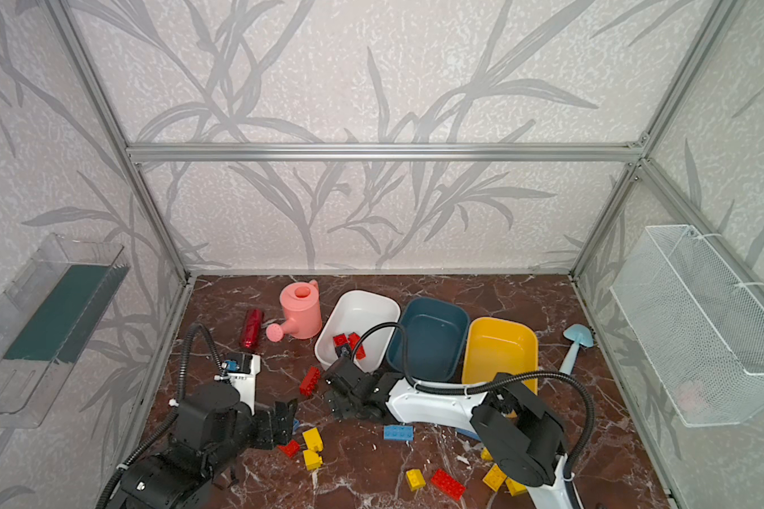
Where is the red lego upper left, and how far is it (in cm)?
(307, 387), 96.5 cm
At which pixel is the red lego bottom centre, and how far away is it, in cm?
(443, 481), 83.2 cm
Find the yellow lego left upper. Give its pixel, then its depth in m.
(314, 441), 0.876 m
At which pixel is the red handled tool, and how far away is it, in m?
(252, 327), 1.063 m
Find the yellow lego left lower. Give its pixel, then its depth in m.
(313, 461), 0.860 m
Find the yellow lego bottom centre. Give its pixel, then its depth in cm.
(416, 481), 82.9 cm
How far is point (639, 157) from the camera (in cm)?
95.9
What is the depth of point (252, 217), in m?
1.12
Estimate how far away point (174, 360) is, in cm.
103.9
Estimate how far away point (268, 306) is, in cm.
115.5
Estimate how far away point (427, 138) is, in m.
0.96
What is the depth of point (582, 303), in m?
1.21
